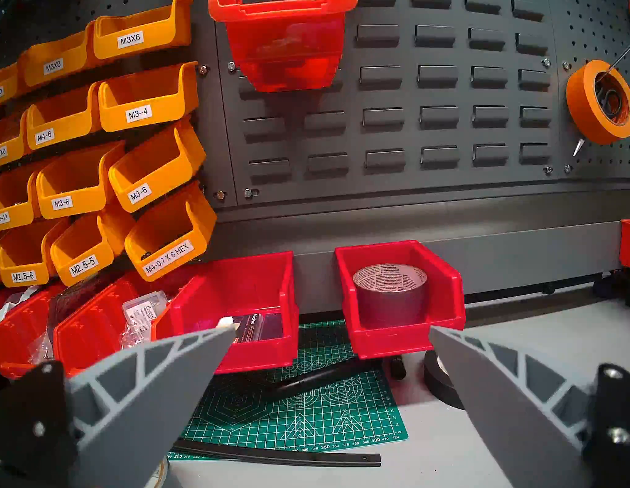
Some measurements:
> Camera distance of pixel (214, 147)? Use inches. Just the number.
14.4
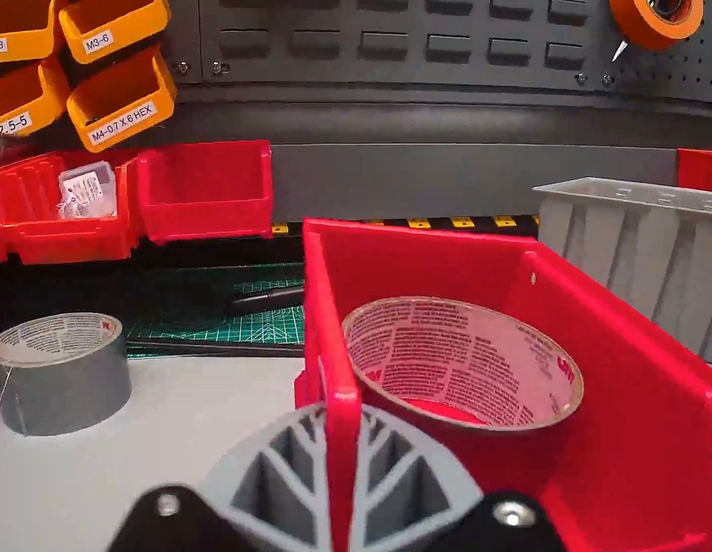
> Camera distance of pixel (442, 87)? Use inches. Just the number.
21.4
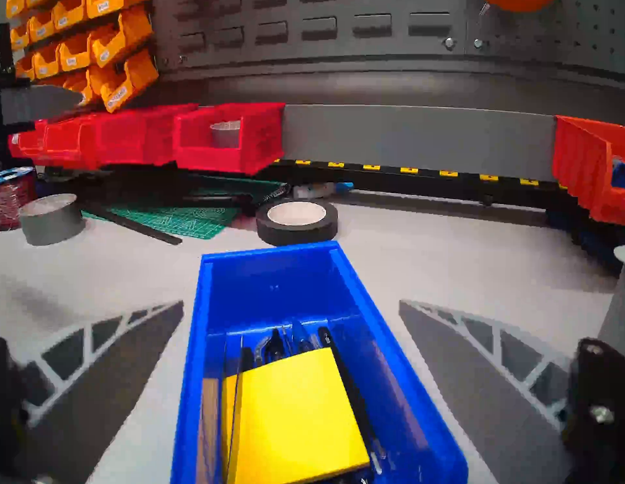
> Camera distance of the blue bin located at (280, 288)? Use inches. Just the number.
9.9
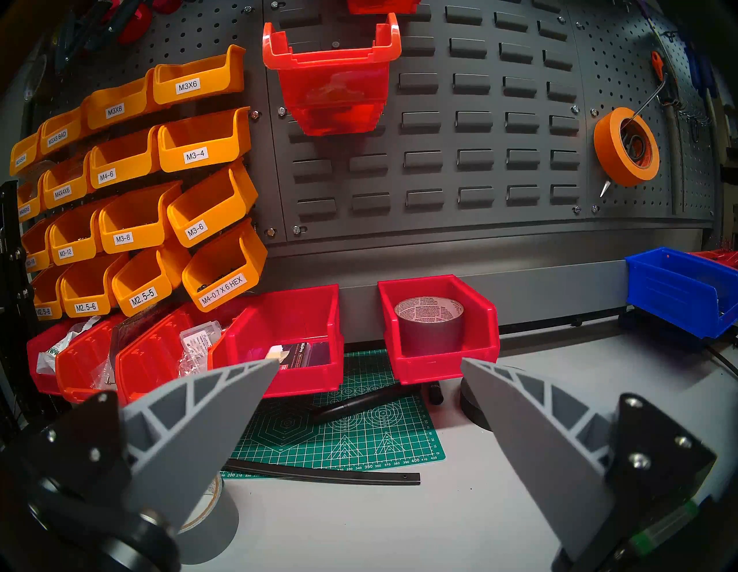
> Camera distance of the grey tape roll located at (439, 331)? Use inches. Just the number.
11.7
